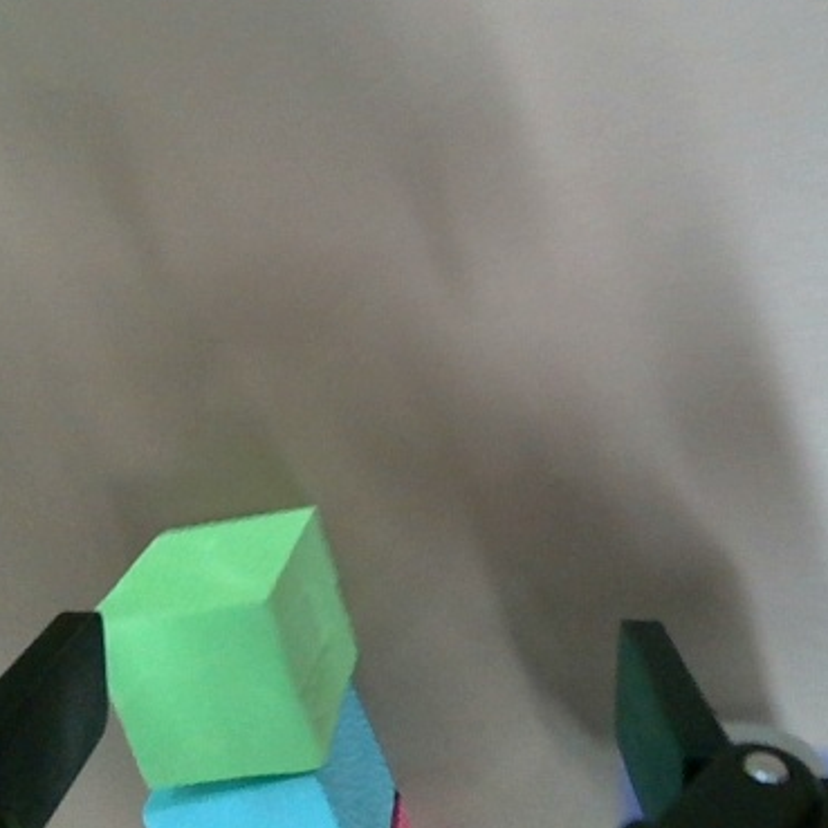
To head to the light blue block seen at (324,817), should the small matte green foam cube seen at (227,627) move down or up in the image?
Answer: down
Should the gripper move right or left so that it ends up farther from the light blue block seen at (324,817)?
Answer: right
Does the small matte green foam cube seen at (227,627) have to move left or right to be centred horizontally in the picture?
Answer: right
